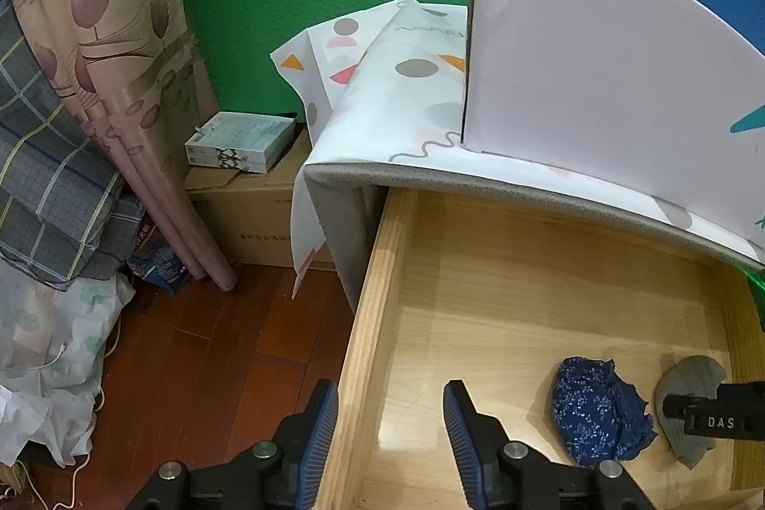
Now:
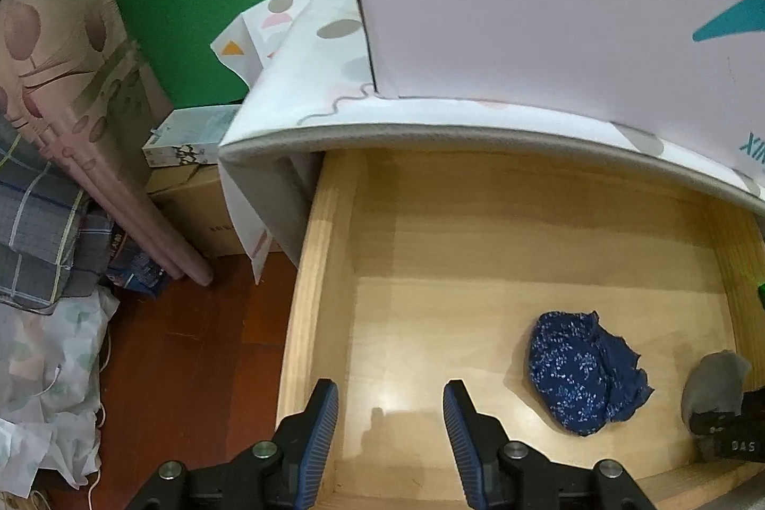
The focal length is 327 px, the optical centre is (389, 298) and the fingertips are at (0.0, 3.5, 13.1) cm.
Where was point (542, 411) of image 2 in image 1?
[558, 446]
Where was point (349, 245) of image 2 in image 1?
[400, 276]
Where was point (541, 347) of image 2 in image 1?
[565, 387]
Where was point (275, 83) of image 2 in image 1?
[361, 113]
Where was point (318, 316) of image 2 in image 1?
[377, 339]
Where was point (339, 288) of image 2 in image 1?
[391, 315]
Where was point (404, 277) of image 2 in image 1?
[445, 312]
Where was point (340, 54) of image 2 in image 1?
[422, 96]
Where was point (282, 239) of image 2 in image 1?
[340, 260]
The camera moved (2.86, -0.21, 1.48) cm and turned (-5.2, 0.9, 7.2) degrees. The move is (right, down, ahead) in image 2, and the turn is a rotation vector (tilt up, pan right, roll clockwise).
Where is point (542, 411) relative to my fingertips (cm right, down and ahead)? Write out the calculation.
Match in image 1: (558, 446)
Lens distortion: too large to triangulate
Estimated depth: about 19.9 cm
Right of the camera: about 10.6 cm
Down from the camera: about 7.8 cm
From the fingertips = (right, down, depth) - fingertips = (10.6, 7.8, 19.9) - (0.0, 3.5, 13.1) = (10.6, 4.3, 6.8) cm
Between the fingers? no
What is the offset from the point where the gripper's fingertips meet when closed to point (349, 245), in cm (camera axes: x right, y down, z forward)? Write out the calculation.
Match in image 1: (400, 276)
Lens distortion: small
Without the rotation = (400, 276) rotated by (5.2, -0.9, -7.2) degrees = (390, 245)
Shift in x = 390 - 349 = 41 px
Pixels from centre = 390 - 389 = 1 px
Depth = (focal length * move right - pixels from centre * move ahead) / shift = (327 * 2.86 - 1 * 1.48) / 41 = (935.22 - 1.48) / 41 = 933.74 / 41 = 22.8 cm
Right of the camera = (x - centre x) * depth / focal length = (349 - 389) * 22.8 / 327 = -2.8 cm
Down from the camera = (y - centre y) * depth / focal length = (245 - 298) * 22.8 / 327 = -3.7 cm
From the fingertips = (right, down, depth) - fingertips = (-2.8, -3.7, 22.8) - (0.0, 3.5, 13.1) = (-2.8, -7.2, 9.7) cm
Between the fingers? no
